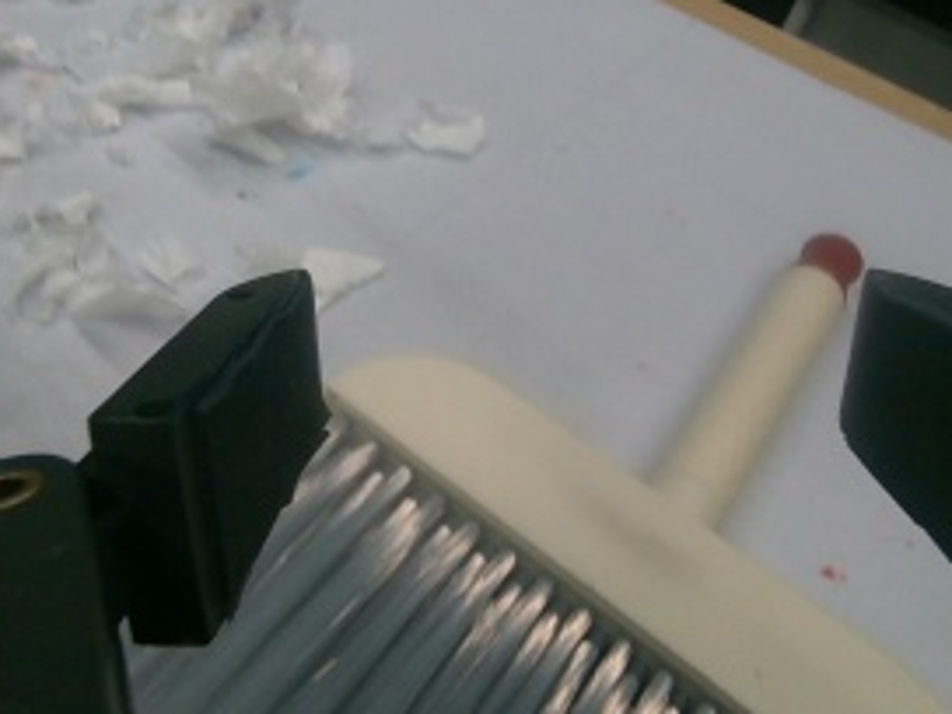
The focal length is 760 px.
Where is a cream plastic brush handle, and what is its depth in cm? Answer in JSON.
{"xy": [701, 474], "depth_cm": 20.6}
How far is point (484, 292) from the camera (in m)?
0.24
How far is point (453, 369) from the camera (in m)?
0.21
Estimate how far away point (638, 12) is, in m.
0.42
